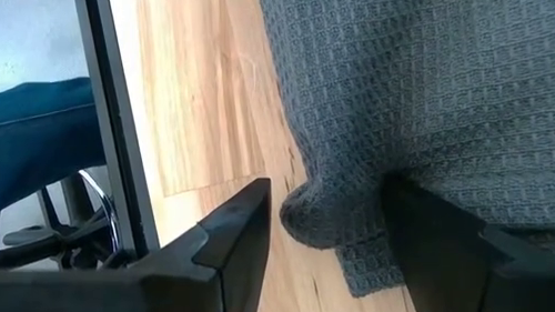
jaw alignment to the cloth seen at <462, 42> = Right: 1 in; up: 2 in
